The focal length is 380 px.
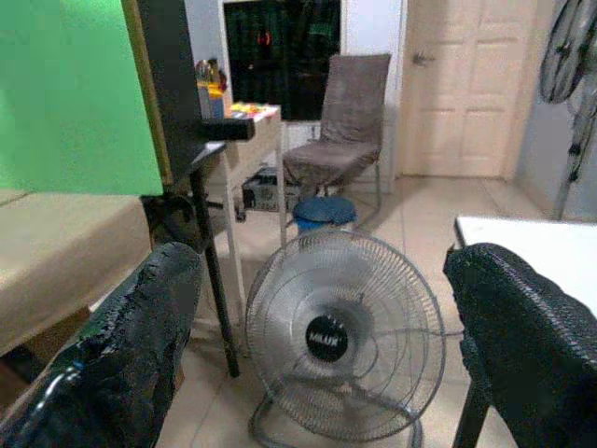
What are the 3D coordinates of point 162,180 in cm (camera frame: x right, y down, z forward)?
(-21.4, -6.3, 60.9)

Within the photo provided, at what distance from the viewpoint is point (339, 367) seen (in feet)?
2.520

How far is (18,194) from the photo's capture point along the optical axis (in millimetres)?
642

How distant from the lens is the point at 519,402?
0.239 ft

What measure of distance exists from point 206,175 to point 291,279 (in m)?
0.320

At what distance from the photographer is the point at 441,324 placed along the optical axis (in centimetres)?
72.3

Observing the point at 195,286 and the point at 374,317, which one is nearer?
the point at 195,286

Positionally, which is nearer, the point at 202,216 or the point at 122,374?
the point at 122,374

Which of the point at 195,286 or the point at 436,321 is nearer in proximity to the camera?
the point at 195,286

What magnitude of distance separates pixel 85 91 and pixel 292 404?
67.8 cm

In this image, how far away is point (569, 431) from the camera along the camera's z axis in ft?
0.206

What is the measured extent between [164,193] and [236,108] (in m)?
0.669

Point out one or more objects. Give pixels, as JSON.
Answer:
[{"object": "chair", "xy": [346, 120]}, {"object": "blue bin", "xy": [325, 212]}]

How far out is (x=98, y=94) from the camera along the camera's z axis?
560 mm

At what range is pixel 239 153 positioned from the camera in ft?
3.173

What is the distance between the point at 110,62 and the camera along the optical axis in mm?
535

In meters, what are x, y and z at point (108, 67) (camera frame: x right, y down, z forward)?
(-0.267, -0.216, 0.539)

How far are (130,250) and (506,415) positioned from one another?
1.776 feet
